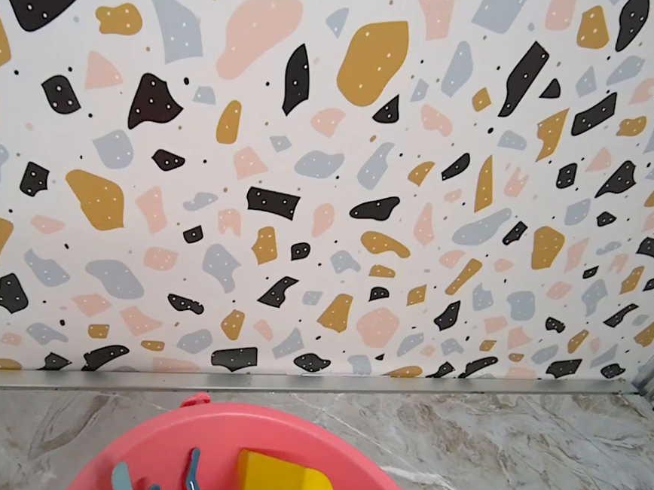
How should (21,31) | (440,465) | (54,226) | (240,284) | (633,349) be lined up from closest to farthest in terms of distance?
1. (21,31)
2. (54,226)
3. (240,284)
4. (440,465)
5. (633,349)

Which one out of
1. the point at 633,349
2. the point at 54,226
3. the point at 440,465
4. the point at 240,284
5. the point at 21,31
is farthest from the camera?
the point at 633,349

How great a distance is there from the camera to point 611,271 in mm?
691

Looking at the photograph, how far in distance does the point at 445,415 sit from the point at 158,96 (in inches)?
18.23

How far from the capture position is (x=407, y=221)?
1.784ft

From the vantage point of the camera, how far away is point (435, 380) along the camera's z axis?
0.67 meters

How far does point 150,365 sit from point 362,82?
0.34 meters

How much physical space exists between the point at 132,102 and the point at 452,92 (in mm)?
273

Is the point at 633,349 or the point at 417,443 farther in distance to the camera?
the point at 633,349

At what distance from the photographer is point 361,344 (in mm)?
619

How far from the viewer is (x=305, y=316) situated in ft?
1.85

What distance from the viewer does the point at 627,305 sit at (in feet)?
2.43

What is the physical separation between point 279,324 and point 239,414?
268mm

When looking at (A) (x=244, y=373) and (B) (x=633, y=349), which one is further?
(B) (x=633, y=349)

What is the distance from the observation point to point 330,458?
0.986 feet

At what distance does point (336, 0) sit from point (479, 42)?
13.2 cm

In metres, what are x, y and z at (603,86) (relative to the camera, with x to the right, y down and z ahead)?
(0.245, -0.130, 0.535)

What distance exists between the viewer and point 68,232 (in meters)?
0.42

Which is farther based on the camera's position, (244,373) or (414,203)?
(244,373)

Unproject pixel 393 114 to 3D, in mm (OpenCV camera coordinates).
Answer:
(53, -102, 475)

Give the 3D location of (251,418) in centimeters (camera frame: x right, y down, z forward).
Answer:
(-4.7, 9.9, 29.5)

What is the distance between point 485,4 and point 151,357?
431 millimetres

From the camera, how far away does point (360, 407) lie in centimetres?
57.8
